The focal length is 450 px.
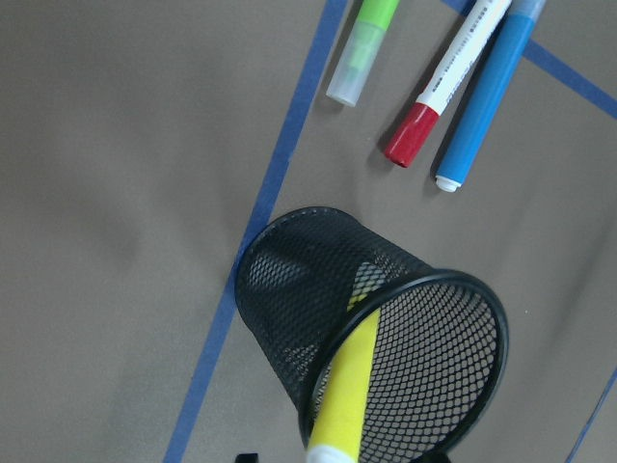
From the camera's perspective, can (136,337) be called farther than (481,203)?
No

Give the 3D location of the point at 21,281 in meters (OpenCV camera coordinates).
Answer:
(-0.120, 0.020, 0.187)

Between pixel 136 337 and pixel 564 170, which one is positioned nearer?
pixel 136 337

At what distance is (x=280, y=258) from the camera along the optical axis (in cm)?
20.8

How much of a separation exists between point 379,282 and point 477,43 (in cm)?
13.9

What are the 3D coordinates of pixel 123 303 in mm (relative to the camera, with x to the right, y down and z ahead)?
(-86, 33, 208)

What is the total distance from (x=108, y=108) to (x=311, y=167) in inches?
3.74

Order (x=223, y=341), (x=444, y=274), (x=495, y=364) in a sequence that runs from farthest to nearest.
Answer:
(x=223, y=341) > (x=495, y=364) > (x=444, y=274)

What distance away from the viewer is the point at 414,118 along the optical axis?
0.745ft

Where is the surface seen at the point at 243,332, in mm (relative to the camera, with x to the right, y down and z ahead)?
(-35, 53, 238)

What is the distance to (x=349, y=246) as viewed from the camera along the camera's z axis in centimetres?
19.5

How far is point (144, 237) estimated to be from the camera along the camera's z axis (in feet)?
0.663

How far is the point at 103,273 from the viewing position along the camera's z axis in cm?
20.0

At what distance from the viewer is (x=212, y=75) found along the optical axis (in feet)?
0.629

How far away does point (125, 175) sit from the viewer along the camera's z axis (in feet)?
0.625

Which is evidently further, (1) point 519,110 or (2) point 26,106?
(1) point 519,110

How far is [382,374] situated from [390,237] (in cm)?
7.7

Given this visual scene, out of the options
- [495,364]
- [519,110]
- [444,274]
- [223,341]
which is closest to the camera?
[444,274]

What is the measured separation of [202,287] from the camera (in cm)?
22.1

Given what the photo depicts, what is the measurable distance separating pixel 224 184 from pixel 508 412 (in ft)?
1.004

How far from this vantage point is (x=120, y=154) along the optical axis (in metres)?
0.187

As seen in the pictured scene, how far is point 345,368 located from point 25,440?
0.161 m

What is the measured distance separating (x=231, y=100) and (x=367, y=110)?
0.071m
